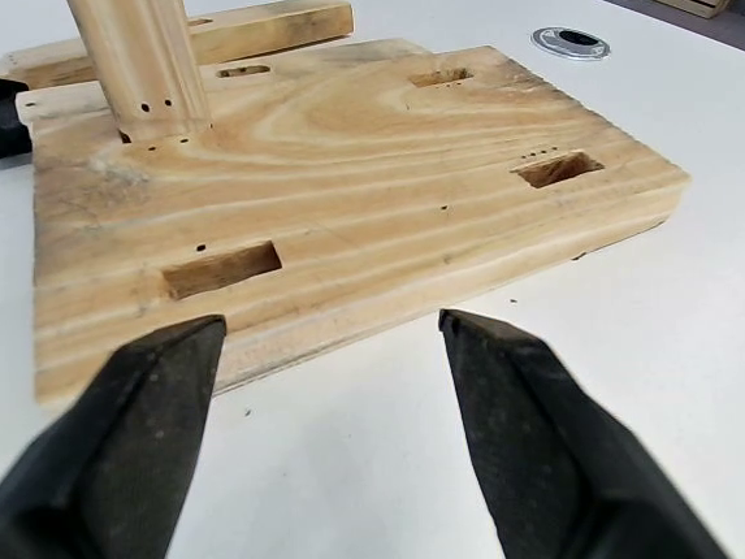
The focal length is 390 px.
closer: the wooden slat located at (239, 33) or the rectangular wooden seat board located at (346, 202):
rectangular wooden seat board
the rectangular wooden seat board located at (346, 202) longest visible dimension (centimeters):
26.6
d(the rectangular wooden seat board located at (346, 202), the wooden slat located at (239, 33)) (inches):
7.4
